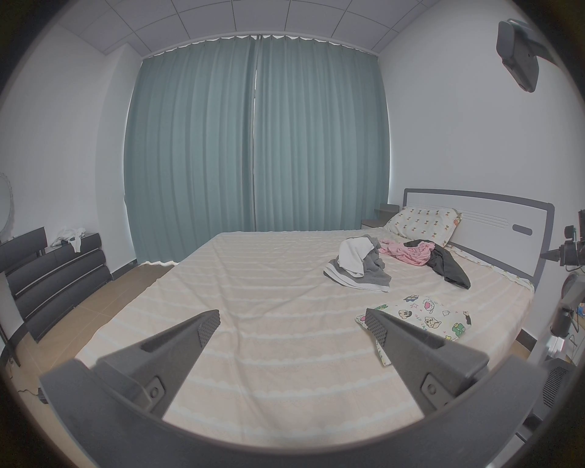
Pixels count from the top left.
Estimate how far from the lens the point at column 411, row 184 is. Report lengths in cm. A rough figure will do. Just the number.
144
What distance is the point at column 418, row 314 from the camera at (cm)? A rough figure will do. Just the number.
34
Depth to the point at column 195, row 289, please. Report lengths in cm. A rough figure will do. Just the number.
54
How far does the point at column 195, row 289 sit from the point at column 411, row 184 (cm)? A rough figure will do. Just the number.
206
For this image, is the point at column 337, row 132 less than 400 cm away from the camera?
yep
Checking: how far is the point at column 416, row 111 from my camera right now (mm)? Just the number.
1127
